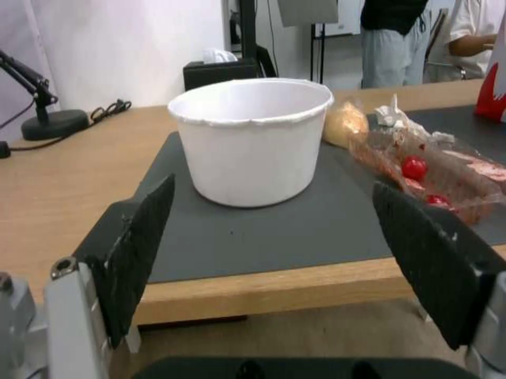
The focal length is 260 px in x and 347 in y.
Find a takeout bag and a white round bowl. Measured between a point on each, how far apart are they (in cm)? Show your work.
Takeout bag: at (490, 106), depth: about 52.1 cm
White round bowl: at (250, 132), depth: about 28.5 cm
Gap in the image plane: about 49.7 cm
Depth gap = 52.1 - 28.5 = 23.6 cm
Straight-line distance = sqrt(gap in the image plane^2 + depth gap^2) = sqrt(49.7^2 + 23.6^2) = 55.0 cm
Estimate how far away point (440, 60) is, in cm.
186.0
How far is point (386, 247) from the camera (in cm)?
26.8
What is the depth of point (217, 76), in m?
0.697
